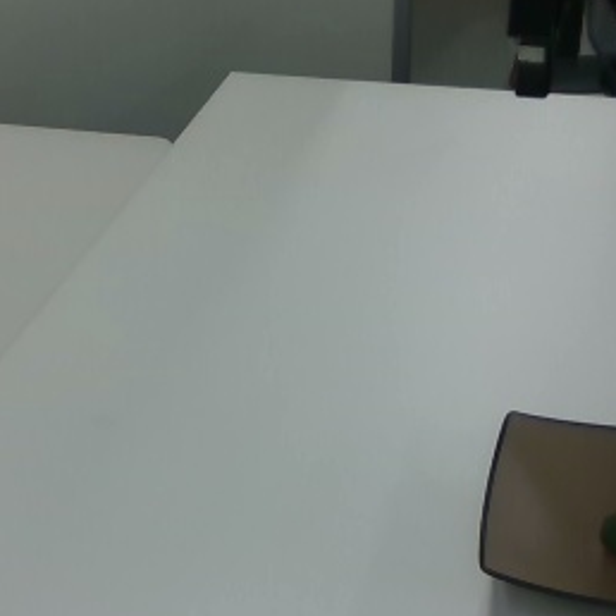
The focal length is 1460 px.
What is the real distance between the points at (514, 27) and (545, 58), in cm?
3.9
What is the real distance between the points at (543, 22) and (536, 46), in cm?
2.7
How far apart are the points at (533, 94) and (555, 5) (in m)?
0.06
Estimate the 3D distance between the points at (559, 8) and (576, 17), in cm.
9.0
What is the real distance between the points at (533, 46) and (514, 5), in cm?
3.5
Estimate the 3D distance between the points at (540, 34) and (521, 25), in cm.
1.4
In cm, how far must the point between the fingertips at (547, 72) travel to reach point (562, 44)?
4.4
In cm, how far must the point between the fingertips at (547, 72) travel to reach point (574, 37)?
4.6
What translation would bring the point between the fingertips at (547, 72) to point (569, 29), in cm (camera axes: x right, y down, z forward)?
2.1, -3.6, 2.1
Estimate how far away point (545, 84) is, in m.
0.96
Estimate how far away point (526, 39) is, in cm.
93.2
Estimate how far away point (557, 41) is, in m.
1.04
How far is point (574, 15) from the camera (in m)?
1.02
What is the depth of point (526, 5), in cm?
94.6
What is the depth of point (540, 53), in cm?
94.7
